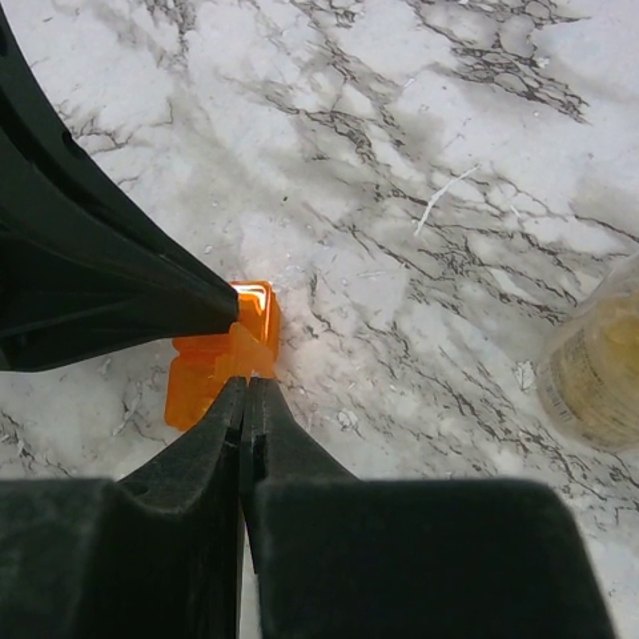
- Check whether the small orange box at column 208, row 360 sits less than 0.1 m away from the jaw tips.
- Yes
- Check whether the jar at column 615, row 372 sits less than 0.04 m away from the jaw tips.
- No
